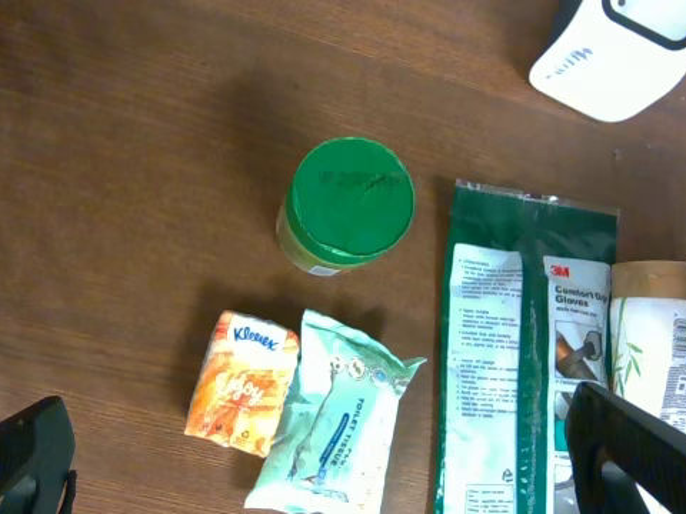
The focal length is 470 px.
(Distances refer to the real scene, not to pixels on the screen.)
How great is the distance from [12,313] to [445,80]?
34.7 centimetres

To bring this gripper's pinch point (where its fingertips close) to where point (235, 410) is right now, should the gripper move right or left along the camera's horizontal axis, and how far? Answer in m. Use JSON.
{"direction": "left", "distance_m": 0.055}

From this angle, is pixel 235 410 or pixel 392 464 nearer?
pixel 235 410

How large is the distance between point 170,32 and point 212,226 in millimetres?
147

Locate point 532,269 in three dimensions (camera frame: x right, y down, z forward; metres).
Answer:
(0.136, 0.009, 0.346)

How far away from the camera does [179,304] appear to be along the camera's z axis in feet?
0.967

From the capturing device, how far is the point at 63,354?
10.76 inches

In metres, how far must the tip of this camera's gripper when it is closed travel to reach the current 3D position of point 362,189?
0.166

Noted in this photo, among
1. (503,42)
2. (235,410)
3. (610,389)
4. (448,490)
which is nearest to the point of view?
(235,410)

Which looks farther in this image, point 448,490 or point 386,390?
point 448,490

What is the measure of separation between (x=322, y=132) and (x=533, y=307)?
19.6 cm

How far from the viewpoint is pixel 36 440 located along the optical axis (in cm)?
7.5

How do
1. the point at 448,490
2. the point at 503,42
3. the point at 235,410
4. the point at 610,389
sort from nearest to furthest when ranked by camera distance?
the point at 235,410, the point at 448,490, the point at 610,389, the point at 503,42

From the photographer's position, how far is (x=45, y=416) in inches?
3.09

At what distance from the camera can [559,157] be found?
0.381 metres

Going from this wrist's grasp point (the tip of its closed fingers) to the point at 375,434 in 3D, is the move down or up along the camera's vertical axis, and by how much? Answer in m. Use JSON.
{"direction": "down", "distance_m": 0.068}

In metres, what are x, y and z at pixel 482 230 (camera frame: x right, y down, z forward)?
(0.100, -0.019, 0.346)

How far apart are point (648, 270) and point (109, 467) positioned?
1.238ft

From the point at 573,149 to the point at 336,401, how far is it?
0.912ft

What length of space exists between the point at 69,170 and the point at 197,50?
124 mm

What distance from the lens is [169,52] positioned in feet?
1.055

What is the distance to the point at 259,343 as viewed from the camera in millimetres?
275

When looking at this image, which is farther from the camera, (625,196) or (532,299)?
(625,196)

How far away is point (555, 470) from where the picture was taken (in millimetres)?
316

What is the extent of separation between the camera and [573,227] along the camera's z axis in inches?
14.39

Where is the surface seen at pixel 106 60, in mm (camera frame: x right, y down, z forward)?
(-165, -137, 310)

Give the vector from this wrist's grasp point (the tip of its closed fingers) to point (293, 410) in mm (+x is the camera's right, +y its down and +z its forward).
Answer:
(-23, 61, 189)
